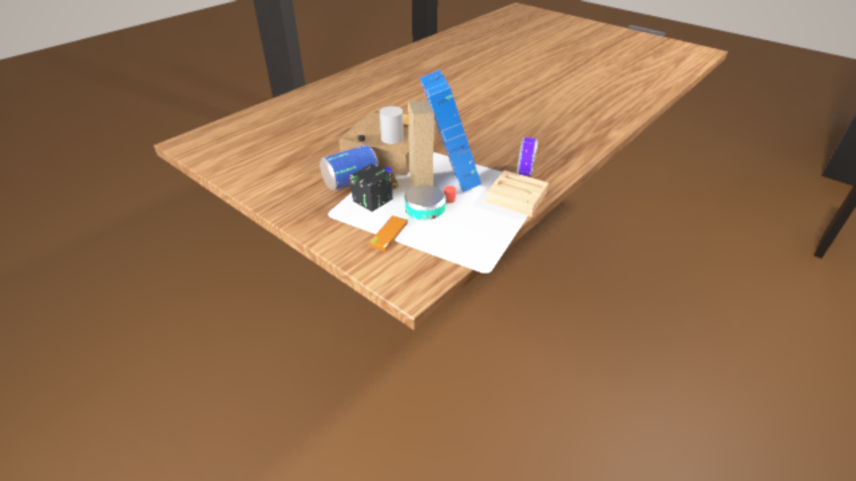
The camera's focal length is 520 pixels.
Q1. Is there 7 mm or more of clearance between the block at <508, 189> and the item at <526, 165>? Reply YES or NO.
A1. YES.

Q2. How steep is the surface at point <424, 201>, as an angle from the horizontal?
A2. 2 degrees.

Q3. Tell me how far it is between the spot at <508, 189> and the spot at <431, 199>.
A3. 178 mm.

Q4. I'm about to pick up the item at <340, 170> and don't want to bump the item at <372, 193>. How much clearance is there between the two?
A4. 17 mm.

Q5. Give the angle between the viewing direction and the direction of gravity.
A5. 50 degrees.

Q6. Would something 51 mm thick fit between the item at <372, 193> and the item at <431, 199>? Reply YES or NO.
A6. NO.

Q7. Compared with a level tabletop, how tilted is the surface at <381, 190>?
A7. 90 degrees.

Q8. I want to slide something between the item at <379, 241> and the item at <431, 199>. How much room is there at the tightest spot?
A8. 16 mm.

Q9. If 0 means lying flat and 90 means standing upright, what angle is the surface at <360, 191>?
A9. 90 degrees.

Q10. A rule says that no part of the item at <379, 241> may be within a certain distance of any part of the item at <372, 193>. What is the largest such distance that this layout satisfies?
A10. 45 mm.

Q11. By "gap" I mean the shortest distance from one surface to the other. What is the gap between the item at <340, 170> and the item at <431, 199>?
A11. 102 mm.

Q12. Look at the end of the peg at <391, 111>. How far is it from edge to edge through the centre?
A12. 51 mm.

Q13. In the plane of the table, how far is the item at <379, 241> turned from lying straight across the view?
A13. 65 degrees.

